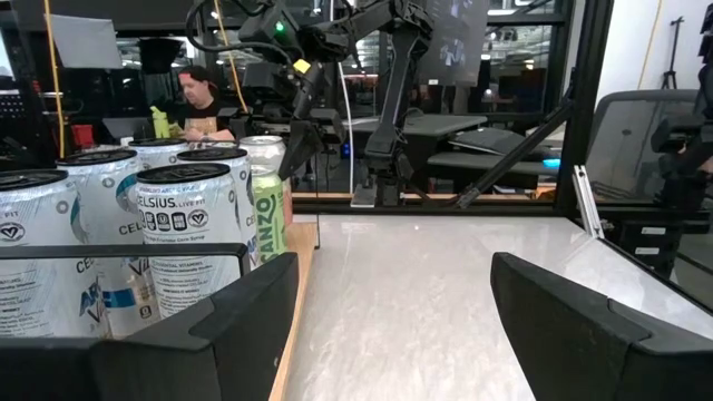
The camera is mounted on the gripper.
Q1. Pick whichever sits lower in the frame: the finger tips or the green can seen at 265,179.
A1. The finger tips

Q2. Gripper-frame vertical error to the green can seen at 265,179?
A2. Down: 49mm

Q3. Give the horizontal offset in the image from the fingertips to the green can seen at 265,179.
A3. Left: 110mm

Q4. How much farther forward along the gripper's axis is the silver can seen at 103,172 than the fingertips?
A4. 165mm

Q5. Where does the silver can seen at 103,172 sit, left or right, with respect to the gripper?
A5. Left

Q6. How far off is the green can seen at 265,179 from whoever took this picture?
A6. 377mm

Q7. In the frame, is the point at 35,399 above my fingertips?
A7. No

